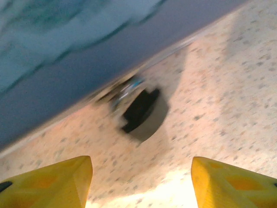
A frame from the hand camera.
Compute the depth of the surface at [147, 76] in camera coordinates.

Approximately 11.8cm.

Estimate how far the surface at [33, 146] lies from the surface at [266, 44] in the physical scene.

Straight line: 18.9cm.

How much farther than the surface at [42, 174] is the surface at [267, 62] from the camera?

It's 6.6cm deeper.

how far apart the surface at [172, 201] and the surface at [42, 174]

Straight line: 9.1cm.

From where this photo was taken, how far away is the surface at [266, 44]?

13.7cm.

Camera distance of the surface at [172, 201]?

The surface at [172, 201] sits about 12.0cm away.

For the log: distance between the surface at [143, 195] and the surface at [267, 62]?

About 14.3cm.

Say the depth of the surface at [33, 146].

Somewhere near 10.4cm.

